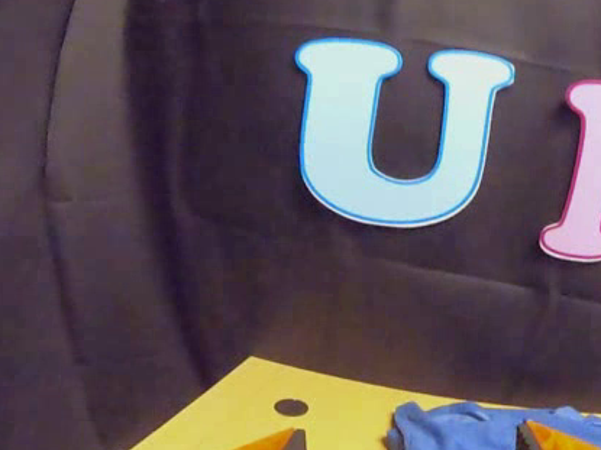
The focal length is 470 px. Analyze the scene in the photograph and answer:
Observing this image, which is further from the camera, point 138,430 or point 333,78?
point 138,430

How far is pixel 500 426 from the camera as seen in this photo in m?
0.604

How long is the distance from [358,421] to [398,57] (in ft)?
2.065

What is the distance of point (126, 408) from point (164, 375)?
14.5cm

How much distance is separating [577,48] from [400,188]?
364 millimetres

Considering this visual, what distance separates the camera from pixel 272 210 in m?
0.742

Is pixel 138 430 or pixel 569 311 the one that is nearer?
pixel 569 311

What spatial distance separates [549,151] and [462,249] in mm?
212

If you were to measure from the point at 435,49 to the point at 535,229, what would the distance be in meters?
0.339

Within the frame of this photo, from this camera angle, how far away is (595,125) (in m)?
0.553

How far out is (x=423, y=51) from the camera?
0.620 m

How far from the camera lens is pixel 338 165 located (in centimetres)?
68.9

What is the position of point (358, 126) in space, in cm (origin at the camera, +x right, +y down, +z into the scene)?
(8.2, -16.6, 66.9)

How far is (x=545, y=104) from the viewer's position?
578mm

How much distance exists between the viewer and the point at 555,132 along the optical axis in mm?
580

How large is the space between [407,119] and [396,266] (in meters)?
0.255

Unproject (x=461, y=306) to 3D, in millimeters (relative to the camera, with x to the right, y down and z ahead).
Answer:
(245, 144, 674)

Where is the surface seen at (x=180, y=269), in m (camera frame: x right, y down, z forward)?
(-0.222, 0.090, 0.826)

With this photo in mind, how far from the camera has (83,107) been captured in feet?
2.519

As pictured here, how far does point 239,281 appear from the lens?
79.1cm

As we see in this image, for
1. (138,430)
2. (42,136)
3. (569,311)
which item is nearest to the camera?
(569,311)

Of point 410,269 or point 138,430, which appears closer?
point 410,269

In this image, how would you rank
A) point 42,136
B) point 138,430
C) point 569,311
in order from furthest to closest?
point 138,430 → point 42,136 → point 569,311
